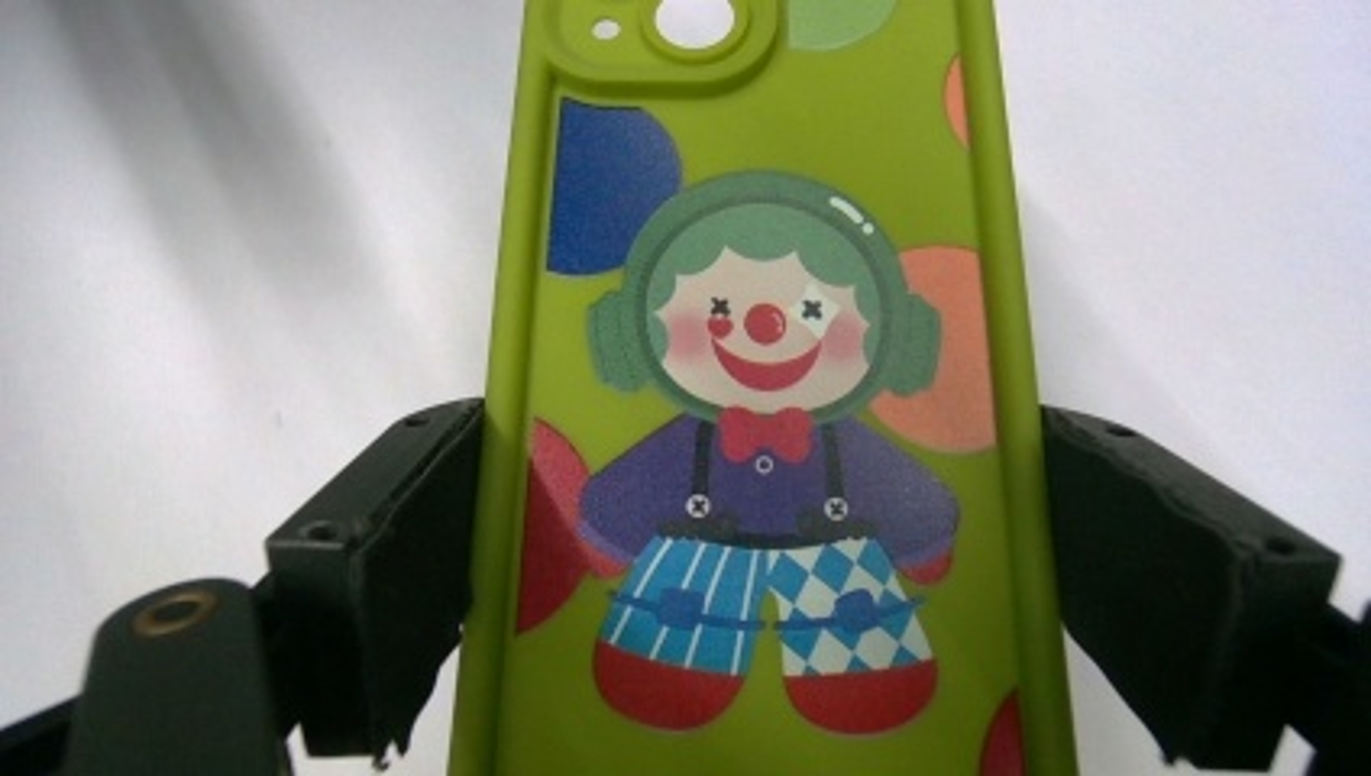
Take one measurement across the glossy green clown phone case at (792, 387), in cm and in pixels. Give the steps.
True size ≈ 6.5 cm
Opposite edges: (489, 387), (1033, 387)
Apparent size = 1033 - 489 = 544 px
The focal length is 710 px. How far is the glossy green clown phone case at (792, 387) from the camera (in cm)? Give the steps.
Depth = focal length × true size / apparent size = 710 × 6.5 / 544 = 8.5 cm
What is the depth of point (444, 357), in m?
0.162
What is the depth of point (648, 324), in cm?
8.7
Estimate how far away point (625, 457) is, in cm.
8.3
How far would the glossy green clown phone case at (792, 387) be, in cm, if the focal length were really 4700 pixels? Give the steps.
Depth = focal length × true size / apparent size = 4700 × 6.5 / 544 = 56.2 cm
